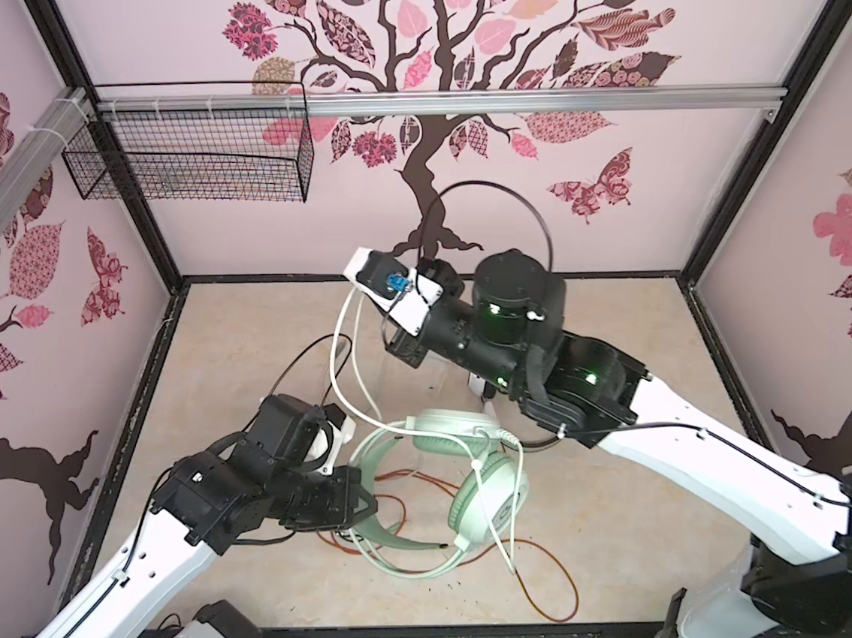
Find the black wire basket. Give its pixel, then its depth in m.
(182, 142), 0.962 m
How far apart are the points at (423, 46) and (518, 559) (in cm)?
83.6
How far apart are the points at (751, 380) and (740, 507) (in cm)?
78.7
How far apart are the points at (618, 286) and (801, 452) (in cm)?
45.3
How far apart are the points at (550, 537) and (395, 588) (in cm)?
26.0
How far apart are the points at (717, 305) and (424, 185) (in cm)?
70.7
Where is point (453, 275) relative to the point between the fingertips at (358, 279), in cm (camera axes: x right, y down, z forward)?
9.8, 0.1, -4.9
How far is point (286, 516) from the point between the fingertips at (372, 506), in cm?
15.4
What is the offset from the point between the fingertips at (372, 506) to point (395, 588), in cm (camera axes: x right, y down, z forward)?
2.7, 16.2, 11.6
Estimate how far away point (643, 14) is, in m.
0.854
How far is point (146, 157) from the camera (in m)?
1.229
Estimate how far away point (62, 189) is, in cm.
85.2
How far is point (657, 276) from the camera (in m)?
1.262
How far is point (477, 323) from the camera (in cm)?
44.7
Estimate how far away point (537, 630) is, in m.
0.787
